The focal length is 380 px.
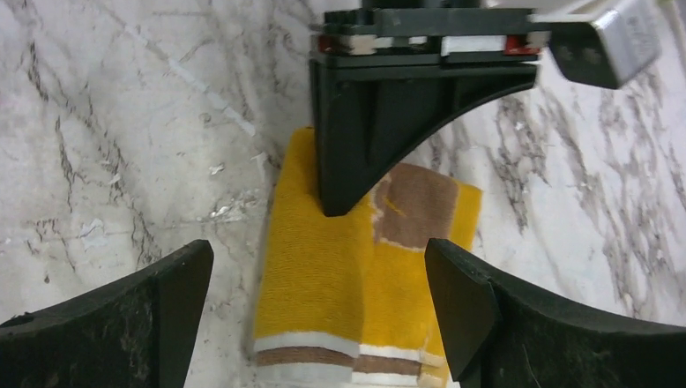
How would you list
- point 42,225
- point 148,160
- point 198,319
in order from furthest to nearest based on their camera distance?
point 148,160
point 42,225
point 198,319

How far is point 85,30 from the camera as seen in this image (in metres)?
0.20

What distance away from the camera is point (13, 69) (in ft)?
0.60

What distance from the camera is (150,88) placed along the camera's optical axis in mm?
208

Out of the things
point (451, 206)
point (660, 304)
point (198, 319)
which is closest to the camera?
point (198, 319)

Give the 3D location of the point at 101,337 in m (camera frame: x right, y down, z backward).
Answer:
(-0.050, 0.029, -0.077)

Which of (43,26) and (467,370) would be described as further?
(43,26)

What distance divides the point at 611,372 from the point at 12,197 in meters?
0.23

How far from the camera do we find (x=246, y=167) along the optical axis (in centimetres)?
22.1

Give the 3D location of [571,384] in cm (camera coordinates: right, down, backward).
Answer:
(3.7, 3.0, -6.1)

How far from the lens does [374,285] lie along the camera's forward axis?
0.723ft

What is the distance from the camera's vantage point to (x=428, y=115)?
7.32 inches

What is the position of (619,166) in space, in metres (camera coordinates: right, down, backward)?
(0.269, -0.027, -0.373)

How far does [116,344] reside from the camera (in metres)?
0.08

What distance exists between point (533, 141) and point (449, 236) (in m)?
0.15

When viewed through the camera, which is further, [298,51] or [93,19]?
[298,51]

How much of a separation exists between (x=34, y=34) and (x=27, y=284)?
0.12 m

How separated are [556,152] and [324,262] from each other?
25.8 cm

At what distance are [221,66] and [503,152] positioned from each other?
0.22 metres

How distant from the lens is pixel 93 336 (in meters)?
0.07

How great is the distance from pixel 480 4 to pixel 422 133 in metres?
0.06

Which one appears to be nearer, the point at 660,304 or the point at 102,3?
the point at 102,3

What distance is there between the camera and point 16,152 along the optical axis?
0.581 ft
